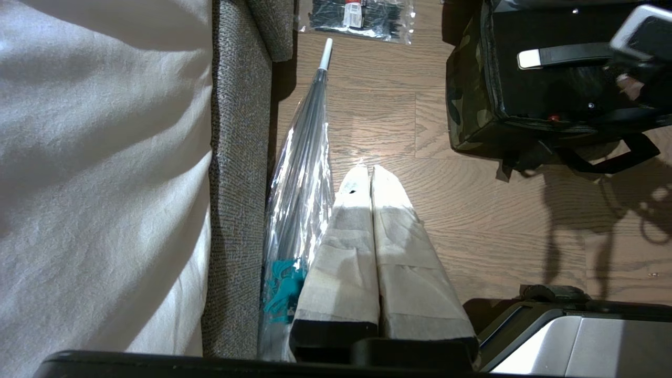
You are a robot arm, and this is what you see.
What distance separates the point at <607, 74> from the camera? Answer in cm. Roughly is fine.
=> It's 51 cm away.
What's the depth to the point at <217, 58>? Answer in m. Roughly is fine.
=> The point at <217, 58> sits about 0.34 m away.
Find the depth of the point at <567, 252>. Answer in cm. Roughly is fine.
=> Depth: 63 cm.
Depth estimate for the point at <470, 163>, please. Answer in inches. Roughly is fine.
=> It's about 26 in away.
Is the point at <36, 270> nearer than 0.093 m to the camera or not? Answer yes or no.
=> no
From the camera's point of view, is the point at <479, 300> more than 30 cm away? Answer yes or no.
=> yes
